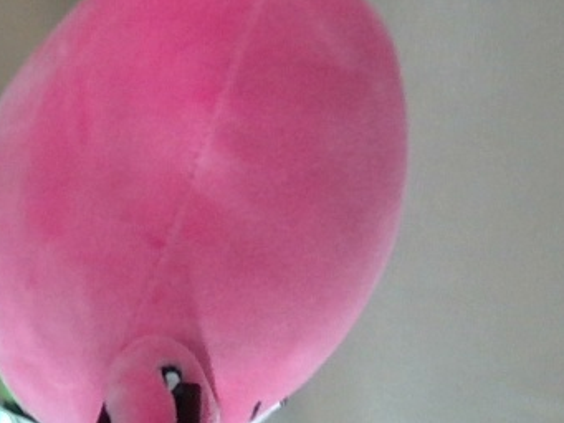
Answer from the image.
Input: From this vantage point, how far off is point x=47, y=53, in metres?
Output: 0.17
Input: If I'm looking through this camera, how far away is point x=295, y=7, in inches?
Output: 8
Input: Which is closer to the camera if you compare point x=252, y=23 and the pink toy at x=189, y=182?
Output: pink toy at x=189, y=182
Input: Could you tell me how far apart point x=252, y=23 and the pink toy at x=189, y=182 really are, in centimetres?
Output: 6
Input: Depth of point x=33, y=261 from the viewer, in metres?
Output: 0.16
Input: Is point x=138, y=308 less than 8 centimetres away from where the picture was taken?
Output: nope
